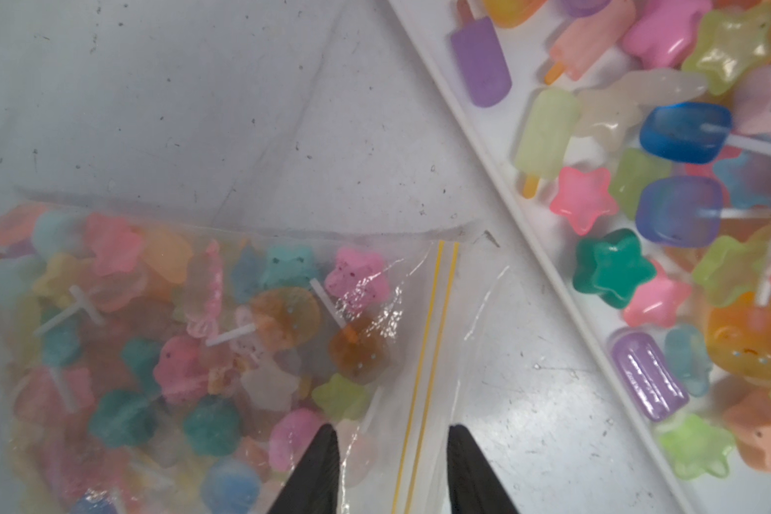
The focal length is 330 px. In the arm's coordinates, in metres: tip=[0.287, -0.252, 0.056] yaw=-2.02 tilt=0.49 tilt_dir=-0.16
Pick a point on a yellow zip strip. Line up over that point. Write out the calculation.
Yellow zip strip: pixel (439, 242)
Going straight down, the gripper lands at: (411, 394)
Gap right in the picture ≈ 0.010 m
Gap up in the picture ≈ 0.055 m
Picture right, in the arm's axes = (cos(yaw), sin(yaw)) = (cos(-2.02), sin(-2.02)) = (-0.434, -0.901)
Picture up, in the arm's axes = (-sin(yaw), cos(yaw)) = (0.901, -0.434)
Move = gap right * picture right + gap up * picture up = 0.010 * (-0.434, -0.901) + 0.055 * (0.901, -0.434) = (0.045, -0.033) m
Target = tip + move = (0.287, -0.252) + (0.045, -0.033) = (0.332, -0.285) m
Length of the move = sqrt(0.045^2 + (-0.033)^2) = 0.056 m
Lined up to begin with (within 0.02 m)? 0.056 >= 0.02, so no
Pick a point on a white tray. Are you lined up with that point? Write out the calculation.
White tray: pixel (728, 507)
Going straight down, the gripper lands at: (411, 394)
Gap right in the picture ≈ 0.111 m
Gap up in the picture ≈ -0.032 m
Picture right, in the arm's axes = (cos(yaw), sin(yaw)) = (cos(-2.02), sin(-2.02)) = (-0.434, -0.901)
Picture up, in the arm's axes = (-sin(yaw), cos(yaw)) = (0.901, -0.434)
Move = gap right * picture right + gap up * picture up = 0.111 * (-0.434, -0.901) + (-0.032) * (0.901, -0.434) = (-0.077, -0.086) m
Target = tip + move = (0.287, -0.252) + (-0.077, -0.086) = (0.210, -0.338) m
Length of the move = sqrt((-0.077)^2 + (-0.086)^2) = 0.115 m
Lined up (within 0.02 m)? 0.115 >= 0.02, so no
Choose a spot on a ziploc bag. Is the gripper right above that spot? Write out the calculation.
Ziploc bag: pixel (169, 353)
Going straight down, the gripper lands at: (411, 394)
Gap right in the picture ≈ -0.091 m
Gap up in the picture ≈ 0.015 m
Picture right, in the arm's axes = (cos(yaw), sin(yaw)) = (cos(-2.02), sin(-2.02)) = (-0.434, -0.901)
Picture up, in the arm's axes = (-sin(yaw), cos(yaw)) = (0.901, -0.434)
Move = gap right * picture right + gap up * picture up = -0.091 * (-0.434, -0.901) + 0.015 * (0.901, -0.434) = (0.053, 0.075) m
Target = tip + move = (0.287, -0.252) + (0.053, 0.075) = (0.340, -0.177) m
Length of the move = sqrt(0.053^2 + 0.075^2) = 0.092 m
Lined up (within 0.02 m)? 0.092 >= 0.02, so no
